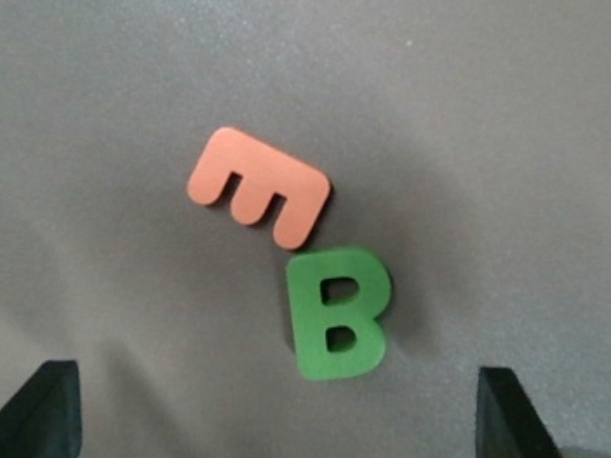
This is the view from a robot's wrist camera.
the small green letter near (322, 317) breadth ... 2.3cm
